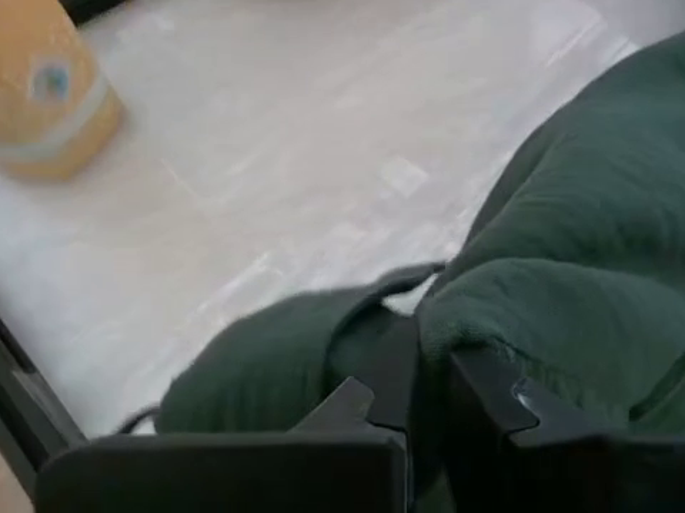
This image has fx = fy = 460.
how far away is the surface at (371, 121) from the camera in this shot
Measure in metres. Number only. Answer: 0.281
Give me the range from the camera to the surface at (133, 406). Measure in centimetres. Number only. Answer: 21.8
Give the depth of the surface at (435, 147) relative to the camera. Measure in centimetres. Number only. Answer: 27.1
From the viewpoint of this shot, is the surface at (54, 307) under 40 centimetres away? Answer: yes
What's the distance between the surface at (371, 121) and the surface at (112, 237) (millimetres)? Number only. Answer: 160
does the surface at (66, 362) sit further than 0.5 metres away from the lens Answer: no
